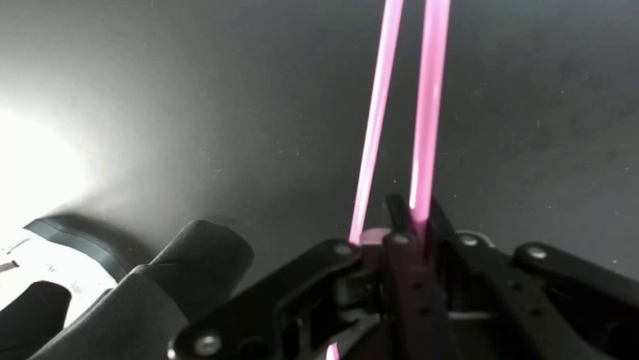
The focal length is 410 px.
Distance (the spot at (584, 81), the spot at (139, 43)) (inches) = 14.4
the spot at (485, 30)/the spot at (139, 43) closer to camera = spot at (485, 30)
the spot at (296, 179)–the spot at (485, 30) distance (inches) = 8.2
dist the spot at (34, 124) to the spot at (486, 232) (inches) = 18.2
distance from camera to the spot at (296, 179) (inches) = 15.7
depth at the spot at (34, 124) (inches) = 17.0
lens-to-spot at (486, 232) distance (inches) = 15.1
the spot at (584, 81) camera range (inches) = 12.0
